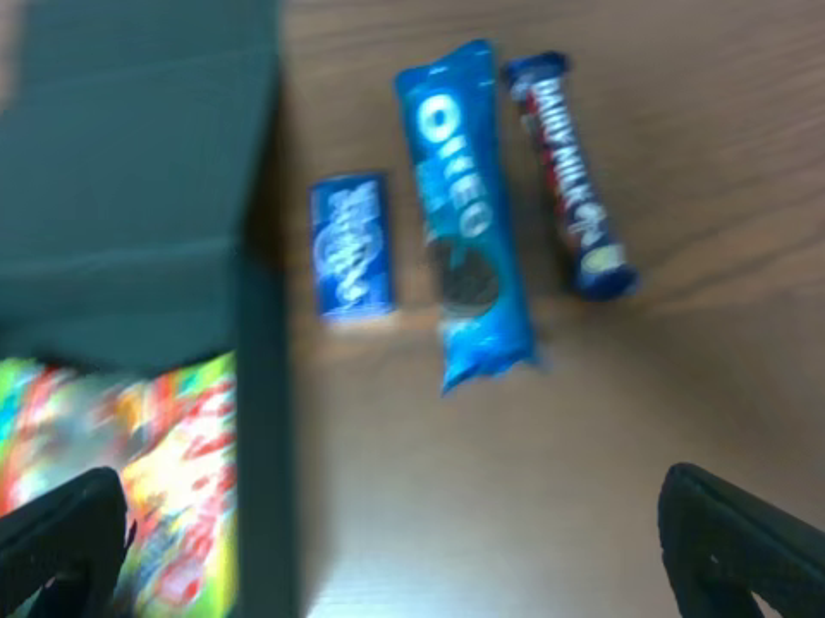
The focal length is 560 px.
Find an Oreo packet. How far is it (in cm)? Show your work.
Position in the image: (444, 88)
Edge pixels: (427, 222), (507, 209)
Span in the image = √((507 − 427)² + (222 − 209)²) = 81 px
Real span ≈ 4.1 cm
Distance from the camera = focal length × real span ÷ span in the image = 560 × 4.1 ÷ 81 = 28.3 cm
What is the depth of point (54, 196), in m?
0.290
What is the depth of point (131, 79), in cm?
35.6
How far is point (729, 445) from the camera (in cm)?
27.4
